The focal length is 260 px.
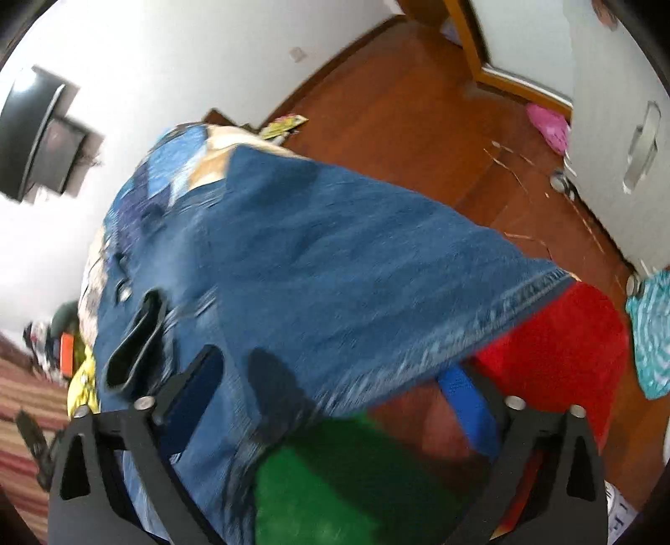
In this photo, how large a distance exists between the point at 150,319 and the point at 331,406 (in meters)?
0.175

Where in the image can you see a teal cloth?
[649, 336]

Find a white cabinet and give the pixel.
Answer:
(628, 126)

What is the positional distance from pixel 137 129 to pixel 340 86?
1.142m

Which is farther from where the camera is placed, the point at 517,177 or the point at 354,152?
the point at 354,152

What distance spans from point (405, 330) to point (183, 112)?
1554mm

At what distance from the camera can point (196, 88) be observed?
988 millimetres

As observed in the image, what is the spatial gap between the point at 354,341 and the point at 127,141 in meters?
1.589

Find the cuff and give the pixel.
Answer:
(138, 336)

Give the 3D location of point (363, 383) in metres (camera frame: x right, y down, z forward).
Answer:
(0.014, 0.040, 0.092)

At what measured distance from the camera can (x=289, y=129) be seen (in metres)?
1.206

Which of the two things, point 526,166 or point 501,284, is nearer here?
point 501,284

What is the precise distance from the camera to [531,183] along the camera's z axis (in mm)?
505

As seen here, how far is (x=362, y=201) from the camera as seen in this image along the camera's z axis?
0.156 meters

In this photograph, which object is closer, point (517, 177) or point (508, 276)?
point (508, 276)

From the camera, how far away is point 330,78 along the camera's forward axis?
1.232 metres

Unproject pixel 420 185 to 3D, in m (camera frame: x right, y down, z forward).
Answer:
(0.286, -0.280, 0.720)

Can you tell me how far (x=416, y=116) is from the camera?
795mm

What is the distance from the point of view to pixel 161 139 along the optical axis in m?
0.597

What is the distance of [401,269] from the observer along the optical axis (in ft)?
0.394
